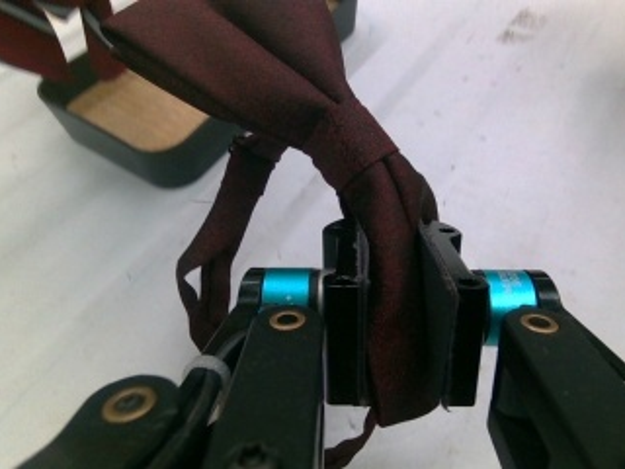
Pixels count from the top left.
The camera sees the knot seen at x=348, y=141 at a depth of 83 mm.
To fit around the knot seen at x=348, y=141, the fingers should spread 15 mm.
